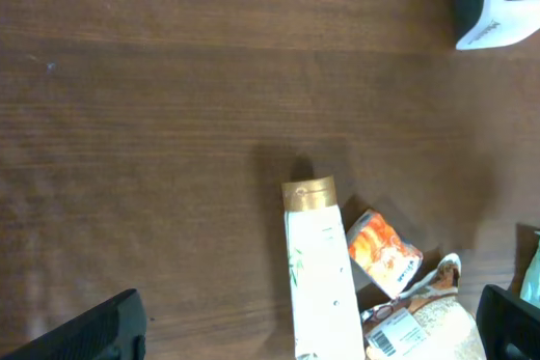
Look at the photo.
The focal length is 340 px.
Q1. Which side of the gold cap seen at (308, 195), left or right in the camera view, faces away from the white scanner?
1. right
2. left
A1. 2

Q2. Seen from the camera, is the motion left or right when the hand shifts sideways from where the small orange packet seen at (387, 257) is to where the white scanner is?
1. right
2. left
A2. 1

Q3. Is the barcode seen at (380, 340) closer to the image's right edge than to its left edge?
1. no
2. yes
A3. 2

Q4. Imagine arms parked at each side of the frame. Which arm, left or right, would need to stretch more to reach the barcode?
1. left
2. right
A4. 1

